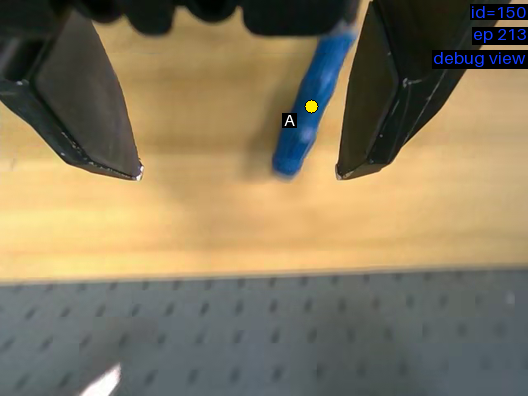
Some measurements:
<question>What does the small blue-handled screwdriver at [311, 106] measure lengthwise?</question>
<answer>0.086 m.</answer>
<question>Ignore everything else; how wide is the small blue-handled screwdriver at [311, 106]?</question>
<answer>0.017 m.</answer>
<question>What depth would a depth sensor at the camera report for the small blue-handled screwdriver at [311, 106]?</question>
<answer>0.182 m.</answer>
